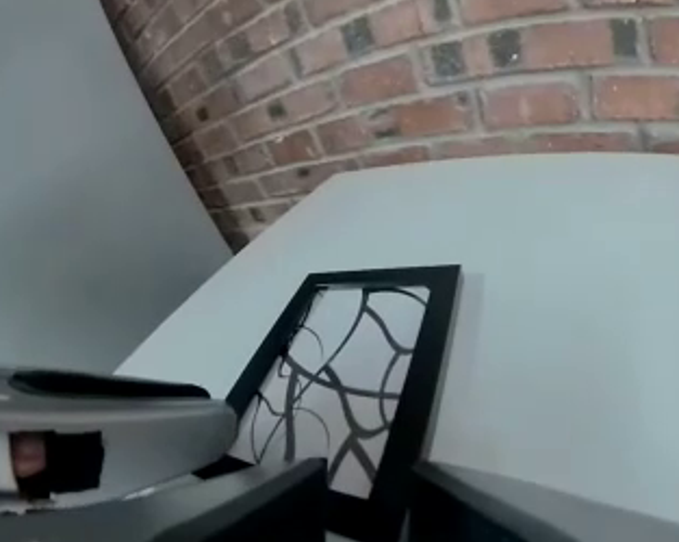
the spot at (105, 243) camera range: 49.5 cm
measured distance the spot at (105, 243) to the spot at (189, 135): 28.4 cm
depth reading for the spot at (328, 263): 26.9 cm
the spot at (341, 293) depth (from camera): 21.2 cm
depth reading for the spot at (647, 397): 9.4 cm
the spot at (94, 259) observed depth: 48.1 cm
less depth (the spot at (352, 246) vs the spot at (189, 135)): the spot at (352, 246)
